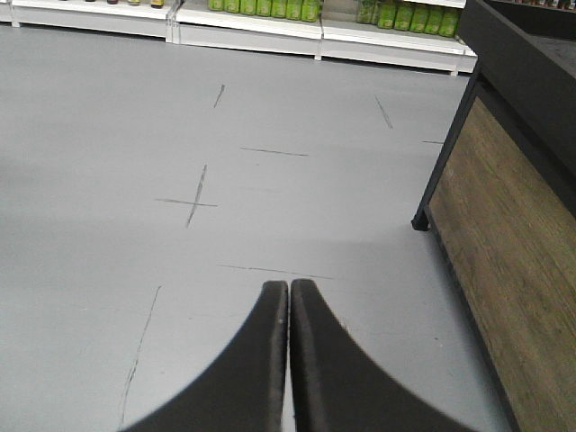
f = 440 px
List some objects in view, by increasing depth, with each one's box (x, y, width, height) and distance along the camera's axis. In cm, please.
- white store shelf: [13, 0, 162, 37]; 275.7 cm
- white store shelf: [175, 0, 147, 56]; 280.1 cm
- white store shelf: [320, 0, 156, 74]; 284.5 cm
- green jar: [424, 5, 20, 29]; 297.4 cm
- green jar: [393, 2, 21, 29]; 297.5 cm
- green jar: [410, 3, 18, 30]; 298.3 cm

